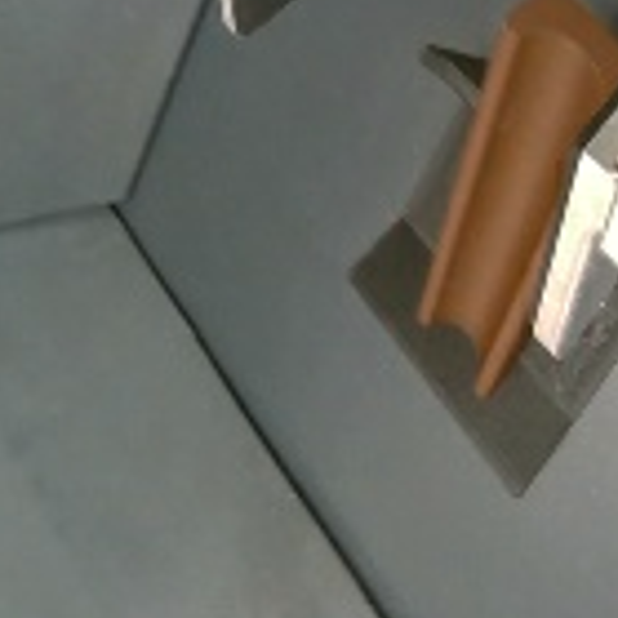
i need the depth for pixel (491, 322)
0.323 m or so.

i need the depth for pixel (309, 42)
0.401 m or so.

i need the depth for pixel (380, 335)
0.398 m or so.

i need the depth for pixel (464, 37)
0.348 m or so.

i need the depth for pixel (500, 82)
0.231 m or so.

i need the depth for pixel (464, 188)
0.273 m or so.

